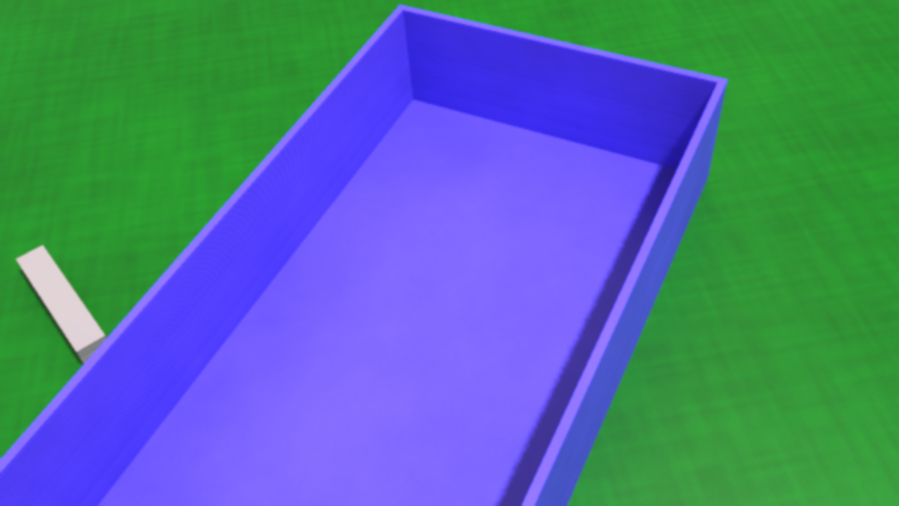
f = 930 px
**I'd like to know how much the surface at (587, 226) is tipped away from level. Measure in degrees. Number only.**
0

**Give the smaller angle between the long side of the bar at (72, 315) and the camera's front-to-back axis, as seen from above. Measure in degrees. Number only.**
35

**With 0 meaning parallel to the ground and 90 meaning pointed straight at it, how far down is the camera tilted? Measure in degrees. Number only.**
48

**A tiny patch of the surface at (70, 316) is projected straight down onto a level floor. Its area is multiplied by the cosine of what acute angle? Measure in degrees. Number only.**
0

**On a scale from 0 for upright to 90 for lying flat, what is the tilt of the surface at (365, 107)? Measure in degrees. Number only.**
0

